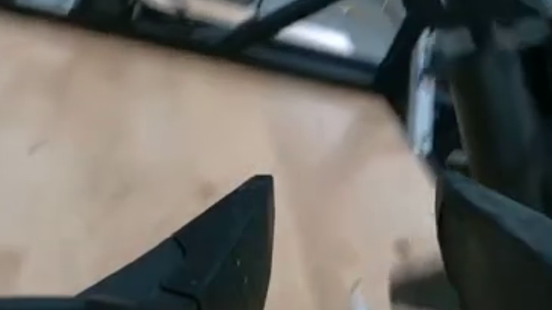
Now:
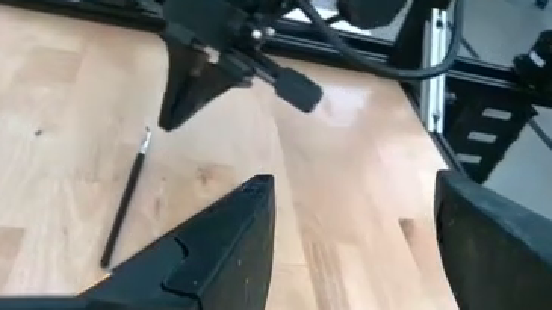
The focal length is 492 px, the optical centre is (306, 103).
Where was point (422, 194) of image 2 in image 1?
[413, 213]
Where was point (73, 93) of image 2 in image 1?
[67, 106]
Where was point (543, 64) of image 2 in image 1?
hidden
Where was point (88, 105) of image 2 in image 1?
[82, 119]
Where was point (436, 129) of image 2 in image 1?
[423, 150]
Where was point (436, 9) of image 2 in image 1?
[424, 31]
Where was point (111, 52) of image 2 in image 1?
[103, 64]
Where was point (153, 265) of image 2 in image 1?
on the gripper
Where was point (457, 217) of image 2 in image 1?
on the gripper
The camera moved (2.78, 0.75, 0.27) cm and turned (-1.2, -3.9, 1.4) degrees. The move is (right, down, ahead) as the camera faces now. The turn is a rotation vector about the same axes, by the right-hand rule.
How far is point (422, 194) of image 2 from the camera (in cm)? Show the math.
In image 1: (413, 213)
Lens distortion: small
With the camera's turn undone = (413, 213) rotated by (1.2, 3.9, -1.4) degrees = (451, 201)
Parallax in x = 451 - 422 = 29 px
Pixels from centre = 451 - 306 = 145 px
Depth = (focal length · move right - pixels from centre · move ahead) / parallax = (492 · 2.78 - 145 · 0.27) / 29 = (1367.76 - 39.15) / 29 = 1328.61 / 29 = 45.8 cm
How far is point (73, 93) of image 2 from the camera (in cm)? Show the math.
In image 1: (67, 106)
Lens distortion: small
With the camera's turn undone = (67, 106) rotated by (1.2, 3.9, -1.4) degrees = (107, 101)
Parallax in x = 107 - 73 = 34 px
Pixels from centre = 107 - 306 = -199 px
Depth = (focal length · move right - pixels from centre · move ahead) / parallax = (492 · 2.78 - (-199) · 0.27) / 34 = (1367.76 - (-53.73)) / 34 = 1421.49 / 34 = 41.8 cm
